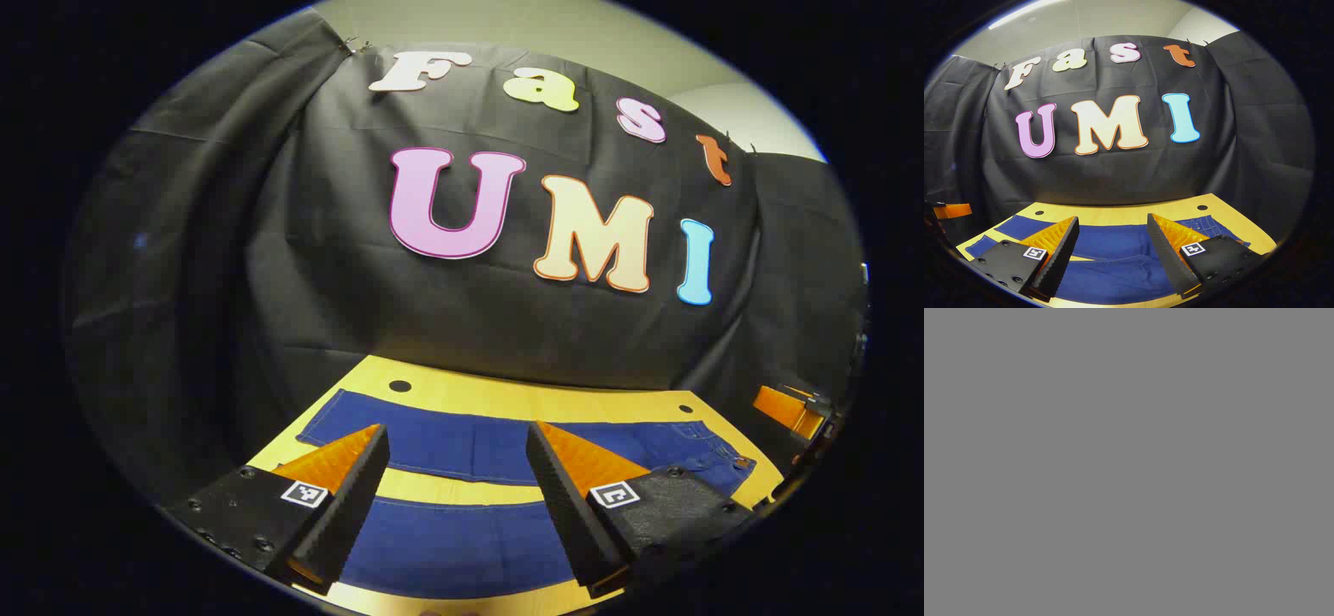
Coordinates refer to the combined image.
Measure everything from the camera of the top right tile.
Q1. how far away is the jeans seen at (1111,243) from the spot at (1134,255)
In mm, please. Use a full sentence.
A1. The estimated distance from the jeans seen at (1111,243) to the spot at (1134,255) is 102 mm.

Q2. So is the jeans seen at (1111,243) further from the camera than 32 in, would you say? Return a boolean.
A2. False

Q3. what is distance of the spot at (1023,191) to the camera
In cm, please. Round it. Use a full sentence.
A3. The spot at (1023,191) lies at roughly 66 cm from the camera.

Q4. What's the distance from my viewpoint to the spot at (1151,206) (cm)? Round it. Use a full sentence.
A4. The distance between the lens and the spot at (1151,206) is 66 cm.

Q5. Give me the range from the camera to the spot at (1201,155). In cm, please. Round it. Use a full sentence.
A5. From the lens, the spot at (1201,155) is about 70 cm away.

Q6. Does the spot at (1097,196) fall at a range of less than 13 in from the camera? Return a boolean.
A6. False

